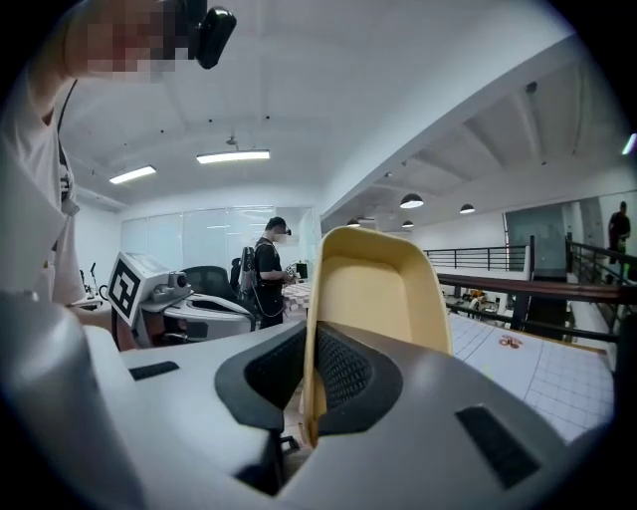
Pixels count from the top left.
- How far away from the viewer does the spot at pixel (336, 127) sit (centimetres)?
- 228 cm
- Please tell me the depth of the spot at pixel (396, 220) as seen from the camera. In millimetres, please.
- 6011 mm
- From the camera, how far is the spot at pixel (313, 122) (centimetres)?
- 223 cm
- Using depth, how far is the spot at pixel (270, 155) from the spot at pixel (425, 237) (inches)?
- 274 in
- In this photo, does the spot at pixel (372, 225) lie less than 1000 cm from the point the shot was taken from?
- yes
